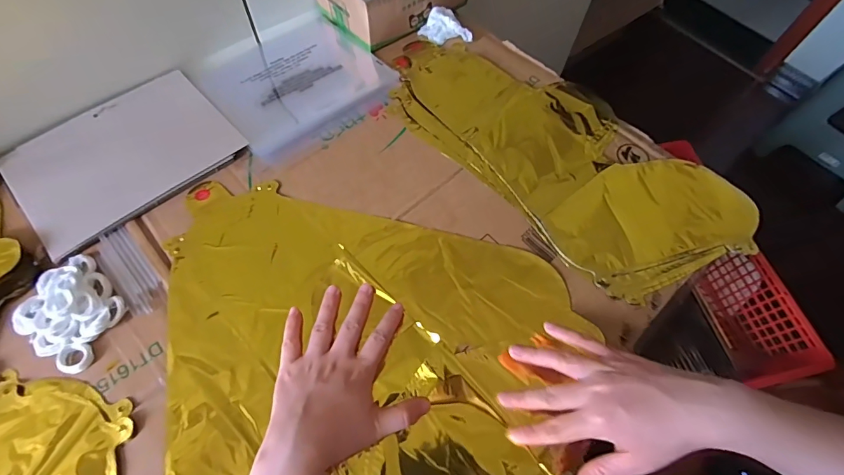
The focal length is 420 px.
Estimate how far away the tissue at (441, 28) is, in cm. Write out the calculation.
Edge pixels: (417, 34), (473, 35)
True size: about 7.6 cm
Size in the image = sqrt((473 - 417)^2 + (35 - 34)^2) = 56 px
Depth = focal length * true size / size in the image = 420 * 7.6 / 56 = 57.0 cm
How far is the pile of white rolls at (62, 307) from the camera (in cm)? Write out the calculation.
Edge pixels: (99, 268), (35, 353)
True size: about 9.3 cm
Size in the image = sqrt((99 - 35)^2 + (353 - 268)^2) = 106 px
Depth = focal length * true size / size in the image = 420 * 9.3 / 106 = 36.8 cm
